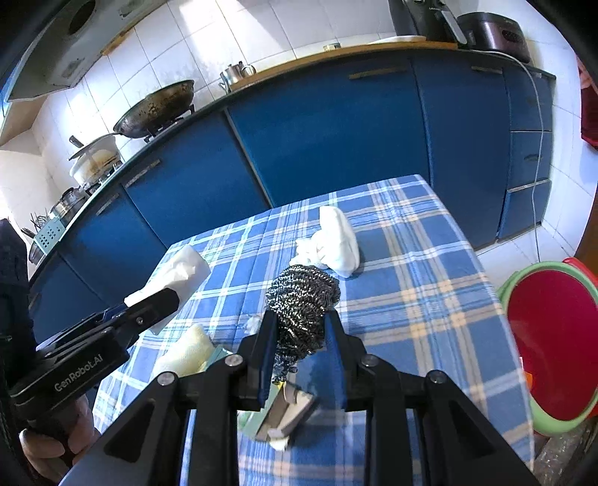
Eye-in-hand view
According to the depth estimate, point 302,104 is 424 mm from the camera.
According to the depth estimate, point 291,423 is 134 mm from the camera.
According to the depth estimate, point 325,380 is 168 mm from the camera.
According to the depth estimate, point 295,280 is 133 mm from the camera.
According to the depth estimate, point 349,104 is 425 mm from the camera.
